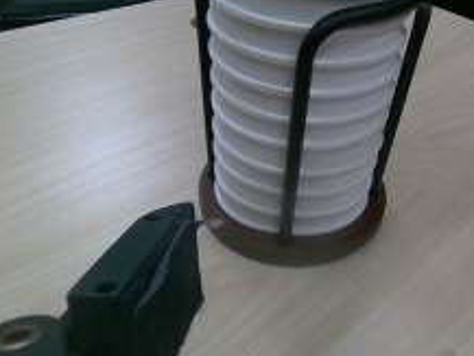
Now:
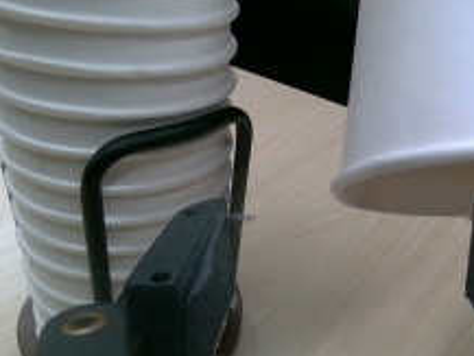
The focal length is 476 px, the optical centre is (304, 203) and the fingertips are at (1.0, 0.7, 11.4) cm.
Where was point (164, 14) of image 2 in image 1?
out of view
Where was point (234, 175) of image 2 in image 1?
[405, 62]
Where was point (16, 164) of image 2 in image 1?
[229, 37]
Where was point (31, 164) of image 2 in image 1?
[246, 37]
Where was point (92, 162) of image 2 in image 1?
[311, 34]
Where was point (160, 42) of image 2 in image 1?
out of view
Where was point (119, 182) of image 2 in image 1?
[324, 55]
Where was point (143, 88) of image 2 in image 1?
out of view
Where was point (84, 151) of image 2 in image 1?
[300, 25]
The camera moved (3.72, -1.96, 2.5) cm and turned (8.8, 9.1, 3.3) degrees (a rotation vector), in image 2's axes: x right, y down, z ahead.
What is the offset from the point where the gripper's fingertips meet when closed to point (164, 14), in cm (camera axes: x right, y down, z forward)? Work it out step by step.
Same point in image 1: out of view, so can't triangulate
Estimated depth ≈ 13.9 cm
Right of the camera = (x - centre x) × depth / focal length = (164 - 304) × 13.9 / 476 = -4.1 cm
Down from the camera = (y - centre y) × depth / focal length = (14 - 203) × 13.9 / 476 = -5.5 cm
Offset = (right, down, depth) - fingertips = (-4.1, -5.5, 13.9) - (1.0, 0.7, 11.4) = (-5.1, -6.2, 2.5) cm
Between the fingers? no
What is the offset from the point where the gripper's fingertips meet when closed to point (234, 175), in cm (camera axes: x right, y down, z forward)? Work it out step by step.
Same point in image 1: (405, 62)
Lens distortion: small
Corrected for the turn = (405, 62) rotated by (-8.8, -9.1, -3.3) degrees = (320, 138)
Shift in x = 320 - 234 = 86 px
Pixels from centre = 320 - 304 = 16 px
Depth = (focal length × move right - pixels from centre × move ahead) / shift = (476 × 3.72 - 16 × 2.5) / 86 = (1770.72 - 40) / 86 = 1730.72 / 86 = 20.1 cm
Right of the camera = (x - centre x) × depth / focal length = (234 - 304) × 20.1 / 476 = -3.0 cm
Down from the camera = (y - centre y) × depth / focal length = (175 - 203) × 20.1 / 476 = -1.2 cm
Offset = (right, down, depth) - fingertips = (-3.0, -1.2, 20.1) - (1.0, 0.7, 11.4) = (-4.0, -1.9, 8.7) cm
Between the fingers? no
